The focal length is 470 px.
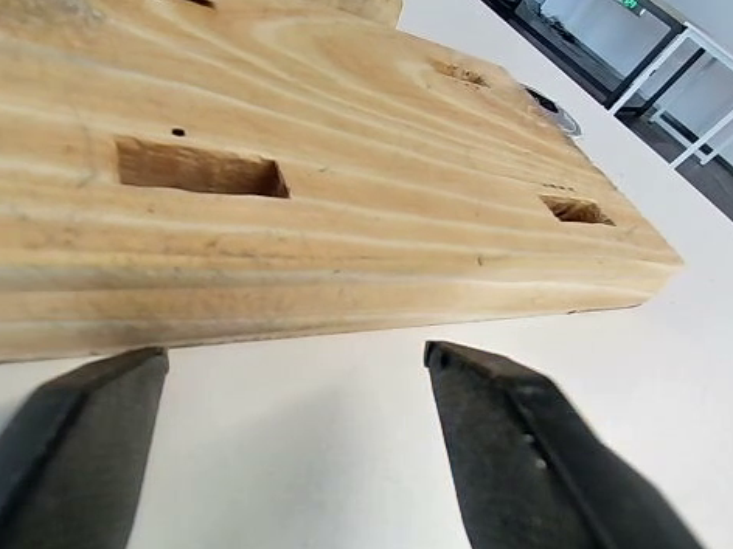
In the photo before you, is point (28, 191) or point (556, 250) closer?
point (28, 191)

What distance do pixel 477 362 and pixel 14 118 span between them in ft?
0.318

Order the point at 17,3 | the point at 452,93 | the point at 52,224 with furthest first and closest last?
the point at 452,93, the point at 17,3, the point at 52,224

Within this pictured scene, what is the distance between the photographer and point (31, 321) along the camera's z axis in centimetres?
8.2

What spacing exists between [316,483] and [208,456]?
0.084 feet

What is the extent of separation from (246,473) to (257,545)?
1.4 centimetres

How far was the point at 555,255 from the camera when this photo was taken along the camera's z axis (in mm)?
169

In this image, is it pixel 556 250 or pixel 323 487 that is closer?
pixel 323 487

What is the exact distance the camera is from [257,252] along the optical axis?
96mm

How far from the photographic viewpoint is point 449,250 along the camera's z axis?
13.7 centimetres

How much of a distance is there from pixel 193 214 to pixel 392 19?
188 millimetres

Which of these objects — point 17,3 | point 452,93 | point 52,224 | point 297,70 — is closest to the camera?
point 52,224

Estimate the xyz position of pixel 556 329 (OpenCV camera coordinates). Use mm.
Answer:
(80, 24, 211)

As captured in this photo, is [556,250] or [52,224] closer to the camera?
[52,224]

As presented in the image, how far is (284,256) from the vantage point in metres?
0.100

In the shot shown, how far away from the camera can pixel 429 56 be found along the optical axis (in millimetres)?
237

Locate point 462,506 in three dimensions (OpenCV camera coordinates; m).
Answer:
(0.016, 0.040, 0.082)

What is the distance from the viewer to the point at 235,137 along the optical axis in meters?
0.116

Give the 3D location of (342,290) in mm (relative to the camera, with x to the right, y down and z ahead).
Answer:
(-6, 4, 118)

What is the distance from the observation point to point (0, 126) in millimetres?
82

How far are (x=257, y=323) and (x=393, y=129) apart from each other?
3.49 inches

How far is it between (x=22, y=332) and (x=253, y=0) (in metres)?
0.147

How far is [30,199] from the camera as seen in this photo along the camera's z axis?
0.252 ft
